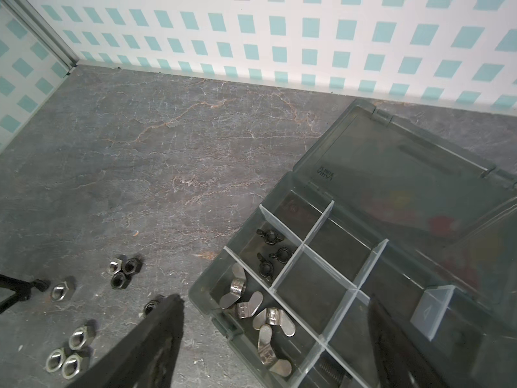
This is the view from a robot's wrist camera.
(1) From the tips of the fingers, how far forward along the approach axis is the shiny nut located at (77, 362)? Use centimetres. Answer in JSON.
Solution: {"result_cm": 9}
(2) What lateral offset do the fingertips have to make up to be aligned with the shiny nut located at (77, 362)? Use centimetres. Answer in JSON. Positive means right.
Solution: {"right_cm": -25}
